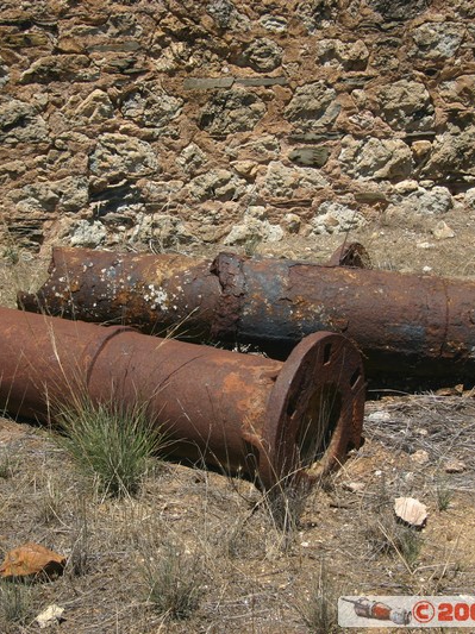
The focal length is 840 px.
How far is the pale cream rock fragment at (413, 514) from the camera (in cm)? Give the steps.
Endpoints: (394, 512), (428, 512)
True size ~ 12.9 cm
Size in pixels = 428 - 394 = 34 px
Distance = focal length * true size / size in pixels = 840 * 12.9 / 34 = 318.7 cm
